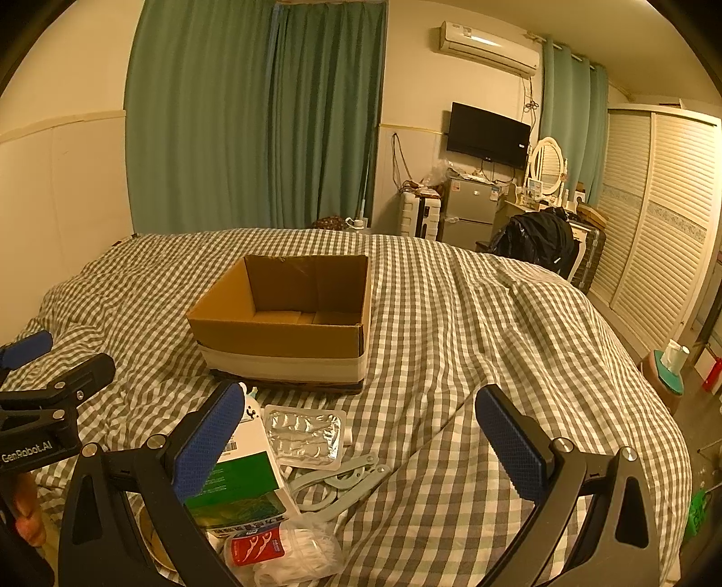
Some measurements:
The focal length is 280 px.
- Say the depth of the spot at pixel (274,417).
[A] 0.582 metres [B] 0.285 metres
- B
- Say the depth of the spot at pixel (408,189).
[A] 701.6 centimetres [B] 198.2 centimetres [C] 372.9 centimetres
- B
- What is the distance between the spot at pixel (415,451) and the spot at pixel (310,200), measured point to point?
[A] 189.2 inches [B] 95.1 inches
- B
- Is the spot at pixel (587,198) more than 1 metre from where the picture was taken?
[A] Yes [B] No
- A
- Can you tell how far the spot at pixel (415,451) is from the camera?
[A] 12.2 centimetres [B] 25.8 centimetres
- B
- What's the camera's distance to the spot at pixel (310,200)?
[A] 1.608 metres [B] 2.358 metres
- B
